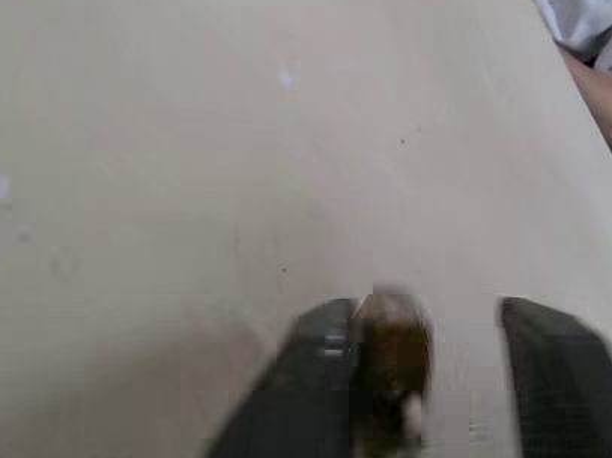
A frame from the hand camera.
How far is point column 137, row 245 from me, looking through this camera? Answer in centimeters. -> 10.2 cm.
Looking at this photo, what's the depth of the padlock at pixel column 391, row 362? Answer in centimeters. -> 9.9 cm.
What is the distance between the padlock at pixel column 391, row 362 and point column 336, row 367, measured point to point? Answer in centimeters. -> 1.9 cm.
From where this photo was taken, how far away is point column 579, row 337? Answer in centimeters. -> 7.9 cm.
